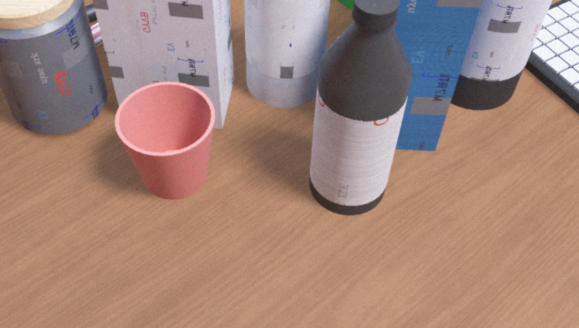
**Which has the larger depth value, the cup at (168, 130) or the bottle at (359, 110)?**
The cup, by depth.

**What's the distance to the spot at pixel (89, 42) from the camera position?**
Looks like 23.1 inches.

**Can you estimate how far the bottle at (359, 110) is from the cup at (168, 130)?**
Around 7.8 inches.

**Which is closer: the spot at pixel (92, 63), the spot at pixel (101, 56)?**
The spot at pixel (92, 63) is closer.

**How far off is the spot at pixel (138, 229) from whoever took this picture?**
I'd say 22.4 inches.

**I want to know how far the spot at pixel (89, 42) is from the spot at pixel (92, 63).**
Roughly 0.9 inches.

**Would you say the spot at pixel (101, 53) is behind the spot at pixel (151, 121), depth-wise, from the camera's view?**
yep

